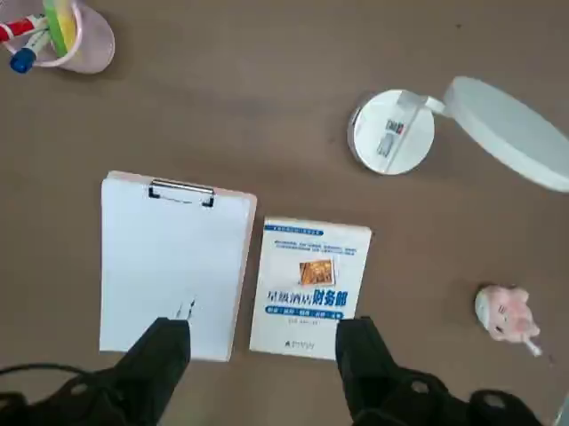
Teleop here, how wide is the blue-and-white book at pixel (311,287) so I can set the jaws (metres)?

0.170 metres.

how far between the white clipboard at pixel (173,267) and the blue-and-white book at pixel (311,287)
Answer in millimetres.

224 millimetres.

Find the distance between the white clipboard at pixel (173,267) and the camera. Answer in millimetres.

545 millimetres.

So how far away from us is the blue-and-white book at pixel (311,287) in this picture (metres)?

0.564 metres.

